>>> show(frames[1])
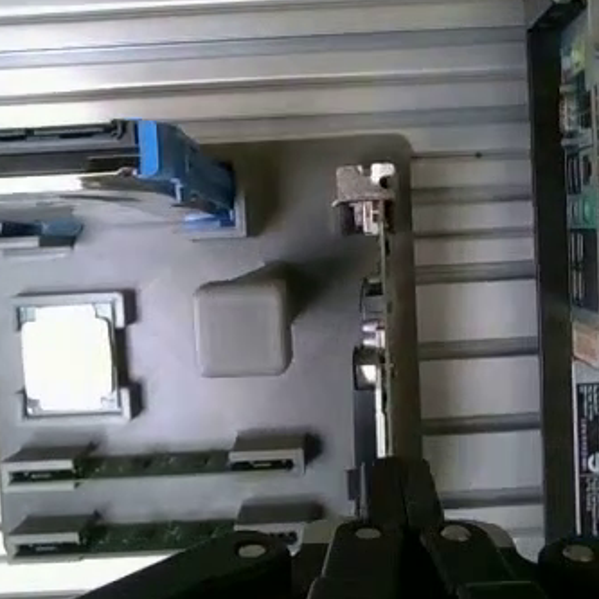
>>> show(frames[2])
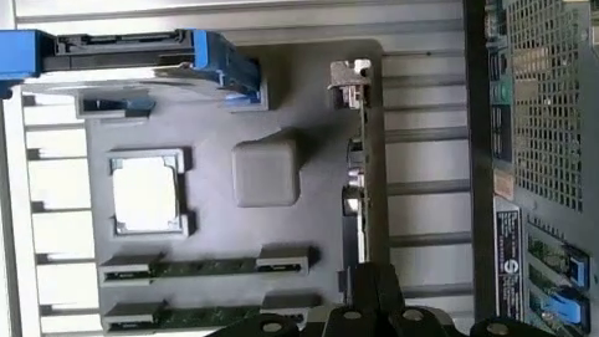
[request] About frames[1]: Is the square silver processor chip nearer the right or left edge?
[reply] Left
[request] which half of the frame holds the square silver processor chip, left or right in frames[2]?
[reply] Left
